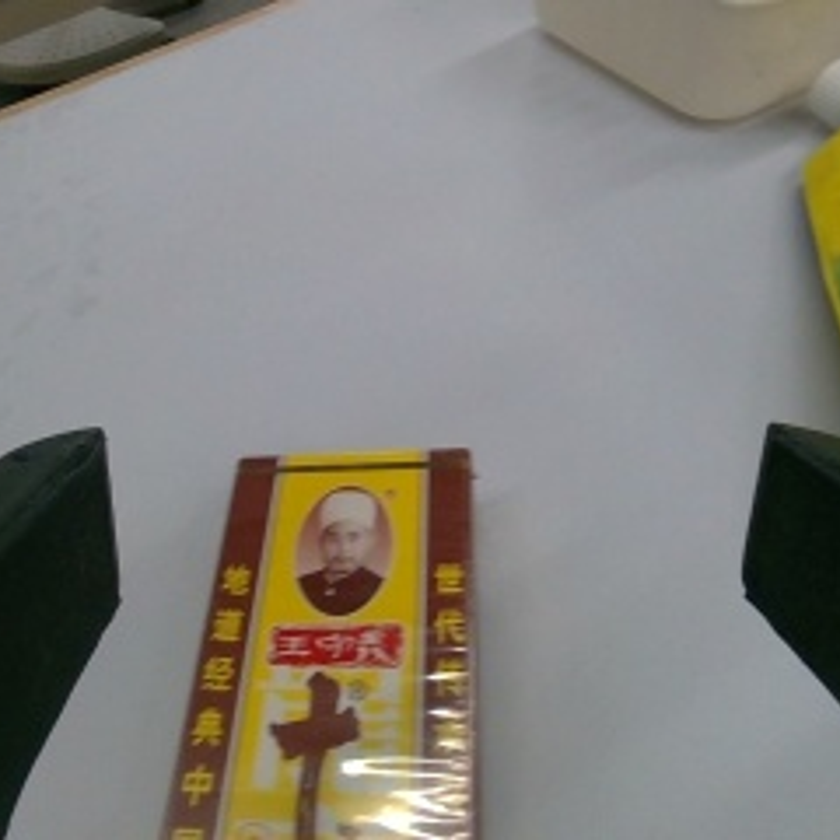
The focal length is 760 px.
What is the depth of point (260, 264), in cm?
28.1
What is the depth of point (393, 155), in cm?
31.2
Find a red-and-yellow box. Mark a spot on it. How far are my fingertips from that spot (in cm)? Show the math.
Where the fingertips would meet: pixel (420, 463), depth ≈ 11.2 cm
Red-and-yellow box: pixel (327, 740), depth ≈ 14.5 cm
Forward = object depth − fingertip depth = 14.5 − 11.2 = 3.3 cm
Right of the fingertips ≈ -1.5 cm
Down from the fingertips ≈ 5.5 cm
Distance = √(forward² + right² + down²) = √(3.3² + (-1.5)² + 5.5²) = 6.6 cm
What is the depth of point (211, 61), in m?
0.397
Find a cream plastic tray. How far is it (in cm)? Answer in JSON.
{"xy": [722, 57], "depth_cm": 26.0}
